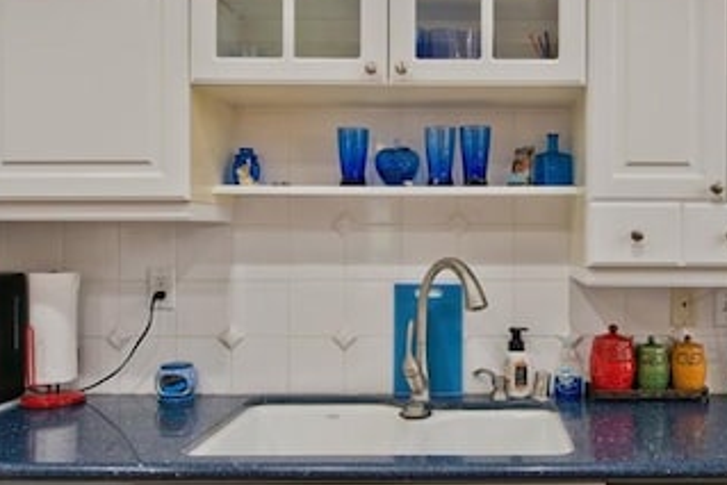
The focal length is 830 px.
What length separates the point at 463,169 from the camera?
2.11 meters

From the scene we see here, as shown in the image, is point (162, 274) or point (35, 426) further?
point (162, 274)

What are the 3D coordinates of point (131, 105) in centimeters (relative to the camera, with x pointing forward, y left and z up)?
(200, 52, 31)

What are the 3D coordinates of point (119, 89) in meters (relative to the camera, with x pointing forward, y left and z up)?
(2.00, 0.55, 0.35)

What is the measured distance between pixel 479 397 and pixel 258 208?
782 millimetres

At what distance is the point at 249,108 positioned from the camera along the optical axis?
229 centimetres

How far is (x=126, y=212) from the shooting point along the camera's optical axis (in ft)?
6.68

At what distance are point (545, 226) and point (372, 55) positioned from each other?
66cm

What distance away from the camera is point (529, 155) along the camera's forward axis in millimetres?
2115

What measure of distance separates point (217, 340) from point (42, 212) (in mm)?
548

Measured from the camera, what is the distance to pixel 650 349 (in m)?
2.08

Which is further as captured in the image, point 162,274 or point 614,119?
point 162,274

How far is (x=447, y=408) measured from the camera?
6.89 feet

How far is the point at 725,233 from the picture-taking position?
1.81 m

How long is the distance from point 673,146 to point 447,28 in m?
0.59

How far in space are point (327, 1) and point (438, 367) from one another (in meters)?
0.98

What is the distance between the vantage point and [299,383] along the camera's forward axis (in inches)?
90.2

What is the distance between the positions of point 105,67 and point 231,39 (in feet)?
0.94

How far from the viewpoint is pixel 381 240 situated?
2.26 metres

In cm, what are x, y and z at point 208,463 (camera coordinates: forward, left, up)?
(163, 28, -42)
